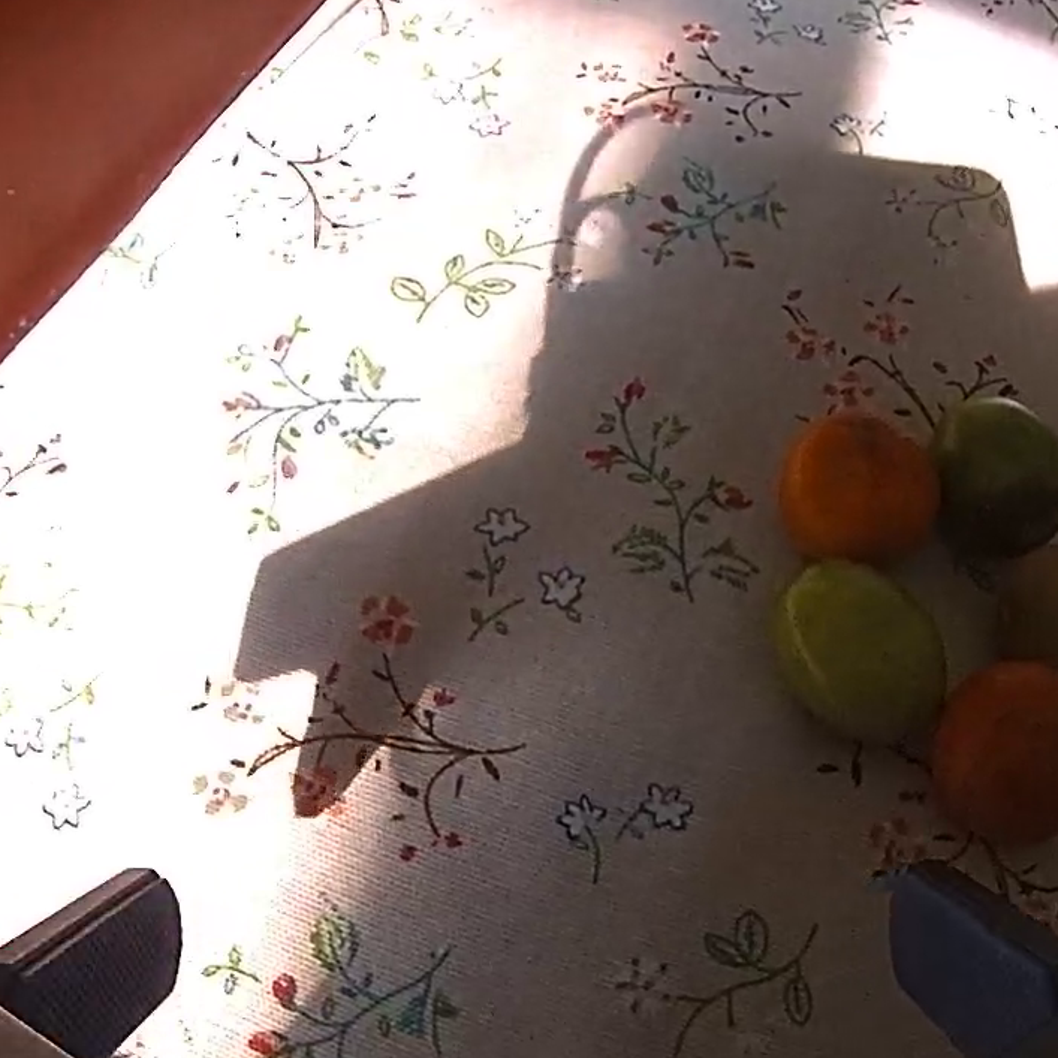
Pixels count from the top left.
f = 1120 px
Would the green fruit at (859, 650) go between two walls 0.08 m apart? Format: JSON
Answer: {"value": true}
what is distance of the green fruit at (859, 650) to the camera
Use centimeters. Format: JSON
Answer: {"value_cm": 18.9}
